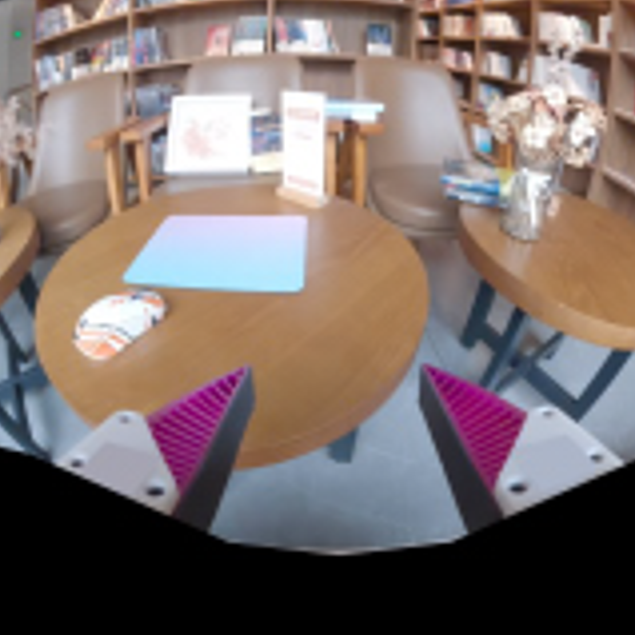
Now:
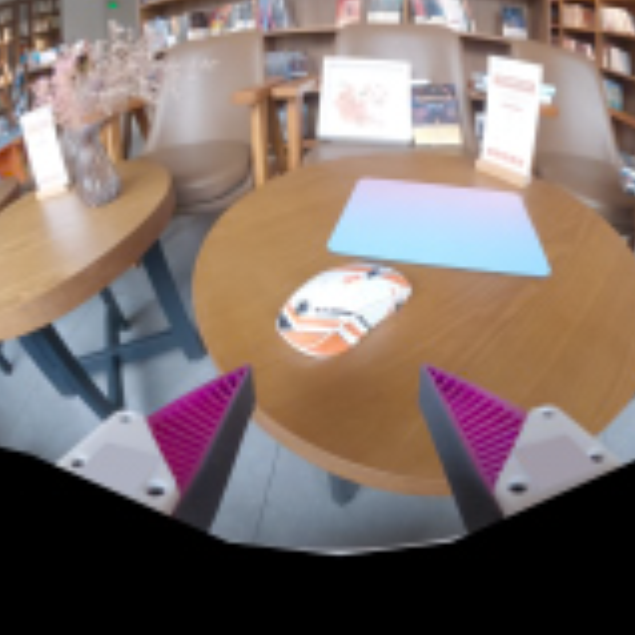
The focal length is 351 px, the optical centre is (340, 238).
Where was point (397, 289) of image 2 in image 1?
[150, 308]
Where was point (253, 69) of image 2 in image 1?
[114, 111]
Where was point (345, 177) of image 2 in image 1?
[156, 216]
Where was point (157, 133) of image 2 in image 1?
[37, 177]
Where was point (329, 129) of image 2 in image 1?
[176, 165]
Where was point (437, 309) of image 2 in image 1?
[187, 323]
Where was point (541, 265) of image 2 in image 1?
[296, 281]
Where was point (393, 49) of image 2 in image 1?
[236, 83]
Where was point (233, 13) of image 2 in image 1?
[111, 50]
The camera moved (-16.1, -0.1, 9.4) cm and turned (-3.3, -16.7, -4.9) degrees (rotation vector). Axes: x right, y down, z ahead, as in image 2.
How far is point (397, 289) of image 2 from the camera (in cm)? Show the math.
Match in image 1: (150, 308)
Lens distortion: too large to triangulate
Depth by eye ≈ 30.7 cm
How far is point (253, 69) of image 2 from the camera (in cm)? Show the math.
Match in image 1: (114, 111)
Lens distortion: too large to triangulate
Depth by eye ≈ 110.3 cm
